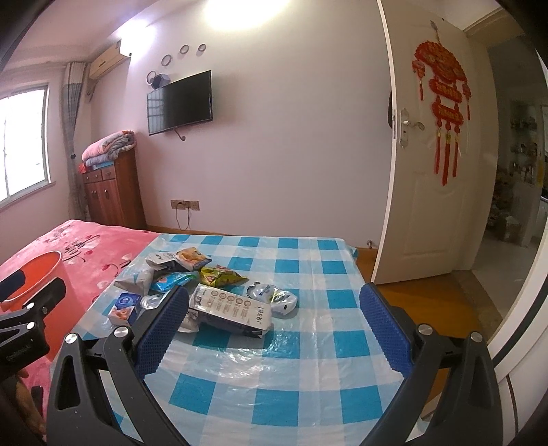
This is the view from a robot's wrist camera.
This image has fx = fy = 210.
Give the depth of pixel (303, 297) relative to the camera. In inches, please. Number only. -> 15.8
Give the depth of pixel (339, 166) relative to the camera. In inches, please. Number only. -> 55.6
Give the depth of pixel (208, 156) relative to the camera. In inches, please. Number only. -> 63.5
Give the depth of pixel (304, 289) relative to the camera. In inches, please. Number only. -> 16.6
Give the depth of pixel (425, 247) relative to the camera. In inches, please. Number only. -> 44.6
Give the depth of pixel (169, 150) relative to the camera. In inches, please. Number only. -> 65.9
